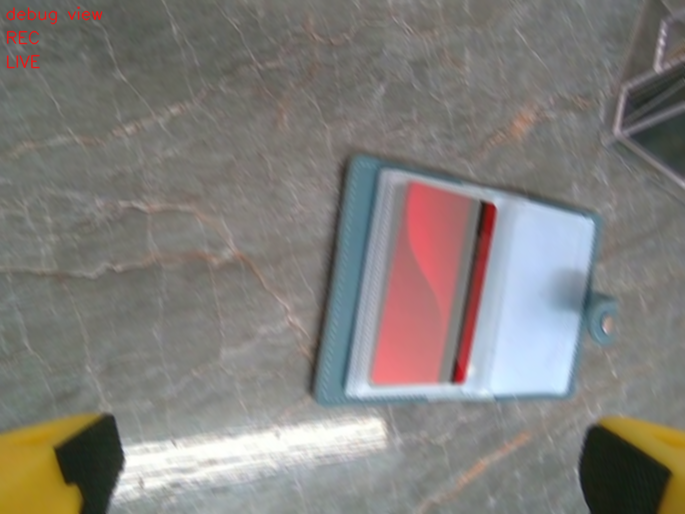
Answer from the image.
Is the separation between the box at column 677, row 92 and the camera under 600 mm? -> Yes
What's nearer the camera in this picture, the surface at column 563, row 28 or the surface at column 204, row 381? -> surface at column 204, row 381
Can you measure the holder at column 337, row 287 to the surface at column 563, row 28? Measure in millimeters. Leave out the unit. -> 179
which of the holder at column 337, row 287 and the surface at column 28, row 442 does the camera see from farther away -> holder at column 337, row 287
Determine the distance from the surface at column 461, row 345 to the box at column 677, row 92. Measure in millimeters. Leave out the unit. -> 166
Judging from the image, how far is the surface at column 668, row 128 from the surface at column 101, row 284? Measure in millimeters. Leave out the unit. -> 273
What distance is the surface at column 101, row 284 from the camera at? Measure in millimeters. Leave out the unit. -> 159
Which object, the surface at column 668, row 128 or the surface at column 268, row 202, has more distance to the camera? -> surface at column 668, row 128
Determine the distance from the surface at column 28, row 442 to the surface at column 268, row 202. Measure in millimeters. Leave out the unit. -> 119
